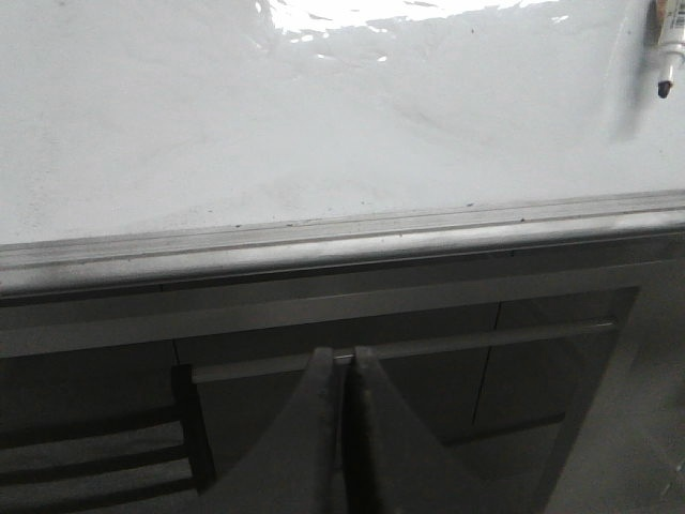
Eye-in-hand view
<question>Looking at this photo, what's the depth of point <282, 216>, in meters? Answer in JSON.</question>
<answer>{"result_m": 0.232}</answer>
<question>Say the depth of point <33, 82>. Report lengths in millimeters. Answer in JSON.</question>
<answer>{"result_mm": 221}</answer>
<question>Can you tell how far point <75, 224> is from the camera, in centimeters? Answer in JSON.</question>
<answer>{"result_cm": 21.8}</answer>
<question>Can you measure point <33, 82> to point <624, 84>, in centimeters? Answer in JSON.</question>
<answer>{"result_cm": 27.0}</answer>
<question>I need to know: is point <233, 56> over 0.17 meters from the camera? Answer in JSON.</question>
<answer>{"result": true}</answer>
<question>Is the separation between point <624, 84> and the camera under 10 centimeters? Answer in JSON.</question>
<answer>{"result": false}</answer>
